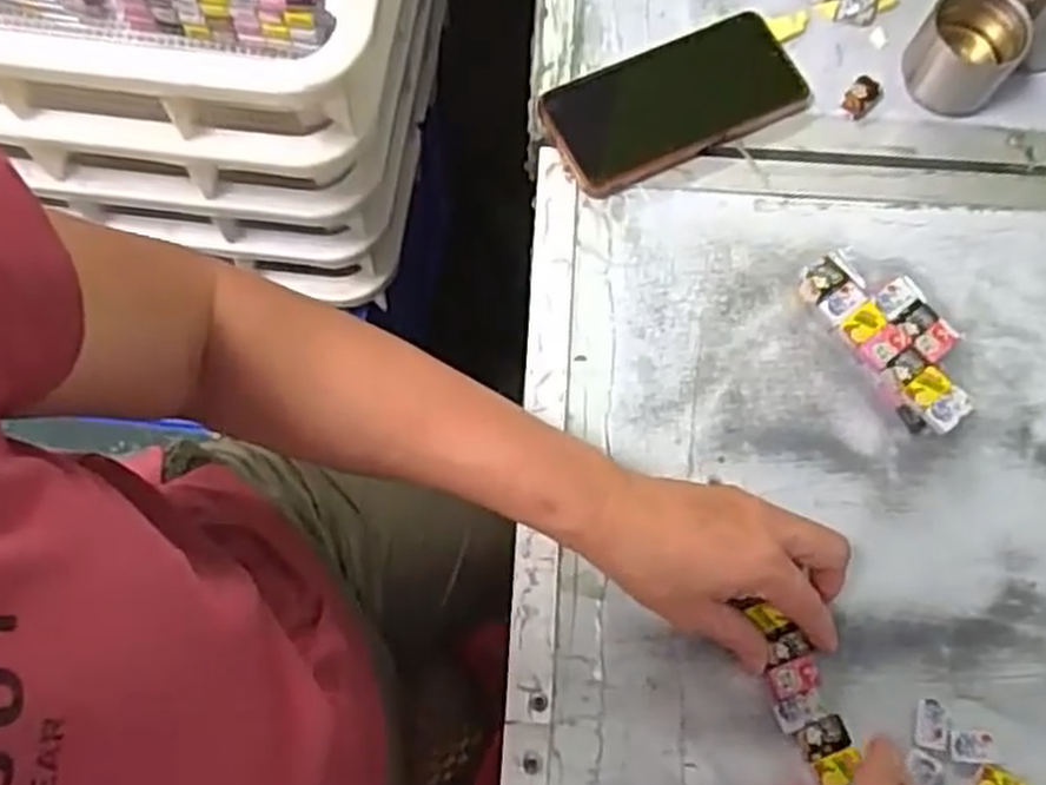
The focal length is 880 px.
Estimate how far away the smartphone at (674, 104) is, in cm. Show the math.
Opposite edges: (558, 152), (787, 53)
Real size across the line of sight ~ 16.2 cm
Size in the image = sqrt((787 - 558)**2 + (152 - 53)**2) = 249 px
Depth = focal length * real size / size in the image = 880 * 16.2 / 249 = 57.3 cm
